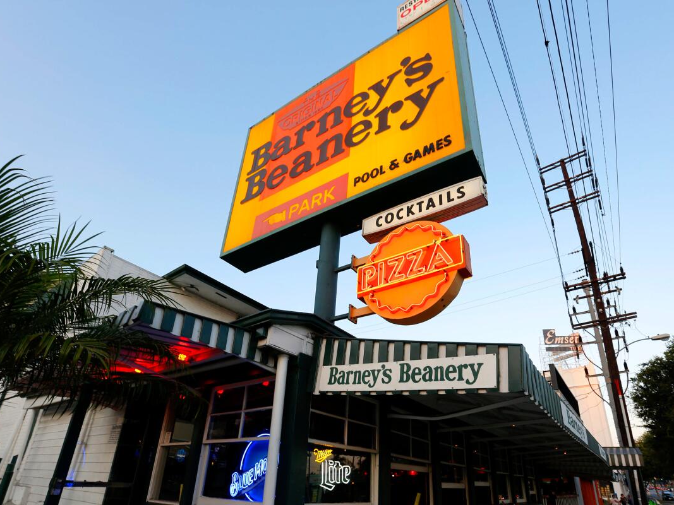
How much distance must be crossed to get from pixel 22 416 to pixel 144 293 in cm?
1131

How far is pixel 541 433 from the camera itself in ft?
32.1

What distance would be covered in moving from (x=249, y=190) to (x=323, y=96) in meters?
3.65

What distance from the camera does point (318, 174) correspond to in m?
11.3

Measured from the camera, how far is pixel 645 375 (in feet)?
88.6

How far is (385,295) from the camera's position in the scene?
7818 millimetres

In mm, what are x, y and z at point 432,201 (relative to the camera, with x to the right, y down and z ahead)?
(1872, -1009, 8316)

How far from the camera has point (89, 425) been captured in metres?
11.4

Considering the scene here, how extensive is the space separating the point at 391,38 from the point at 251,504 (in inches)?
472

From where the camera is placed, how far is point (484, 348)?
5.73m

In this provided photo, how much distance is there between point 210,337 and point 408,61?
890cm

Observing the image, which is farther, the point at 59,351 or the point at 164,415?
the point at 164,415

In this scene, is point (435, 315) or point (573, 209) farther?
point (573, 209)

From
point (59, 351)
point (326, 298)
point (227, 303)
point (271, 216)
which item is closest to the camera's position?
point (59, 351)

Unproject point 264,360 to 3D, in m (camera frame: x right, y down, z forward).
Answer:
(-1.19, 1.78, 7.08)

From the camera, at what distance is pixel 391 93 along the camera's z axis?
11098 mm

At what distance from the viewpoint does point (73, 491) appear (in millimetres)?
10693

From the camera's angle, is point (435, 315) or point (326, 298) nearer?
point (435, 315)

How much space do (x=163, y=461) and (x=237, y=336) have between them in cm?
470

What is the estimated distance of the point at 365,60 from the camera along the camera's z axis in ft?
41.5

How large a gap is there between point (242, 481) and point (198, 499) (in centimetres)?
127

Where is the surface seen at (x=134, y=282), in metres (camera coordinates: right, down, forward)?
(-2.98, 0.44, 6.43)

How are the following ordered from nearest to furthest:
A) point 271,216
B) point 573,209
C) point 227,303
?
point 271,216 < point 227,303 < point 573,209
